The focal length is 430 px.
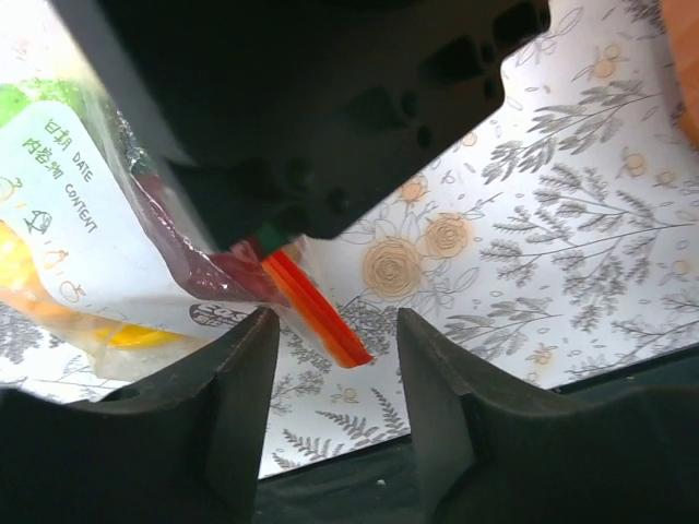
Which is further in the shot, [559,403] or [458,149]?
[458,149]

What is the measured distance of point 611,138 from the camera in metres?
0.26

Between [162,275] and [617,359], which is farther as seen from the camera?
[617,359]

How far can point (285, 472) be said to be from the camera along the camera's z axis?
0.31 meters

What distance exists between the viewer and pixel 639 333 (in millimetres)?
260

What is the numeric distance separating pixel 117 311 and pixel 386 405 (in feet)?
0.64

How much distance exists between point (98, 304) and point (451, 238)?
20.6 centimetres

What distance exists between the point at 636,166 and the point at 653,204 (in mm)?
25

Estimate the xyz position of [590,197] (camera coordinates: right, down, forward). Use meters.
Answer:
(0.155, -0.043, 0.263)

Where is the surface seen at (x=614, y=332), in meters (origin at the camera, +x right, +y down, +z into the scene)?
(0.169, 0.041, 0.262)

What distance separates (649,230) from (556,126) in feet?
0.28

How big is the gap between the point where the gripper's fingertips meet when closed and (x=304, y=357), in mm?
161

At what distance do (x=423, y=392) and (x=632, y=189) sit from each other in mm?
235

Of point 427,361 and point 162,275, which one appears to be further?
point 162,275

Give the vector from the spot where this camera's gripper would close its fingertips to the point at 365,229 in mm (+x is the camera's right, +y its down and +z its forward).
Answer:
(18, -42, 142)

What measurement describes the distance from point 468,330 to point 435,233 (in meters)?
0.07

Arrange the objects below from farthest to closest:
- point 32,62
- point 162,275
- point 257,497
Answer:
1. point 32,62
2. point 257,497
3. point 162,275

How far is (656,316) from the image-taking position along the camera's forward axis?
10.14 inches

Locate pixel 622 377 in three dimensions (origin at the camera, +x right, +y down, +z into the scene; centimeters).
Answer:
(17.4, 6.9, 26.2)

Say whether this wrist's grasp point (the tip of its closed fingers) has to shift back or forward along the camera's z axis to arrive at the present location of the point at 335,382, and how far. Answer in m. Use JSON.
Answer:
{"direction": "forward", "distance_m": 0.149}

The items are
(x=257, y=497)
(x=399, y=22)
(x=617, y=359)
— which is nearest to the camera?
(x=399, y=22)

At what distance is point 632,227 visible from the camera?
25.9 cm

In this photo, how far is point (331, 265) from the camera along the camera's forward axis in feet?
0.97

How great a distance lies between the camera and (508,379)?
84 mm

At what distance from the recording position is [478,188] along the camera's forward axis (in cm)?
27.6

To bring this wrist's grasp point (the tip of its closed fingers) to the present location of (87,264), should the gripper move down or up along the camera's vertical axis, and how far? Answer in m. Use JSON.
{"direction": "up", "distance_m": 0.018}

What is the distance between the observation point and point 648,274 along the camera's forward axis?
0.26 meters
